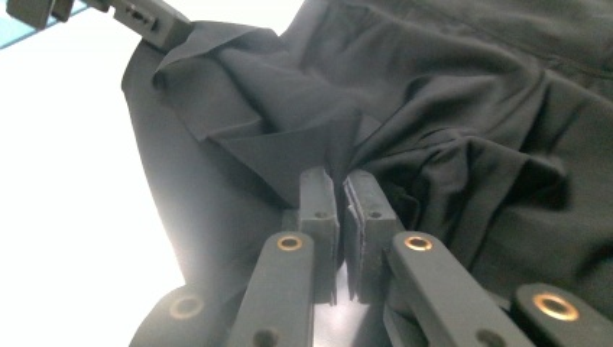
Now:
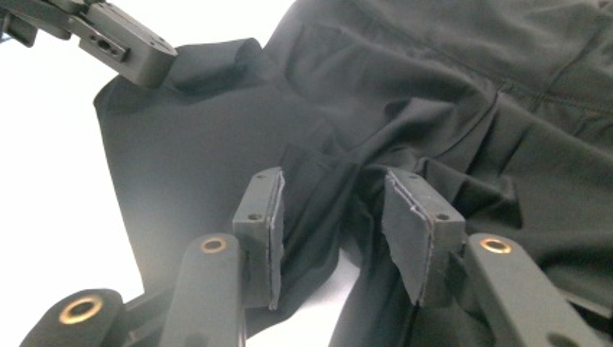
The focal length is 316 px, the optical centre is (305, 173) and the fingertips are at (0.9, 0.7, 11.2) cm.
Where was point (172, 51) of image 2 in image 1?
[190, 22]
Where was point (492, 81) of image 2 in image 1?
[537, 58]
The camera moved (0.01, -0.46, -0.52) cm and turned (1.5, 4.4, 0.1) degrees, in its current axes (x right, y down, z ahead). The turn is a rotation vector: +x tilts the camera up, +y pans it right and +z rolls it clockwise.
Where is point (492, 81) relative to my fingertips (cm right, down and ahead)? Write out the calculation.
Match in image 1: (537, 58)
Lens distortion: small
With the camera's turn undone = (537, 58) rotated by (-1.5, -4.4, -0.1) degrees = (500, 72)
Disparity in y = 72 − 81 = -9 px, too small to triangulate
Estimated depth ≈ 19.2 cm
Right of the camera = (x − centre x) × depth ÷ focal length = (492 − 305) × 19.2 ÷ 316 = 11.4 cm
Down from the camera = (y − centre y) × depth ÷ focal length = (81 − 173) × 19.2 ÷ 316 = -5.6 cm
From the fingertips = (right, down, depth) − fingertips = (11.4, -5.6, 19.2) − (0.9, 0.7, 11.2) = (10.5, -6.3, 8.0) cm
If I closed now, would that point be between the fingertips? no
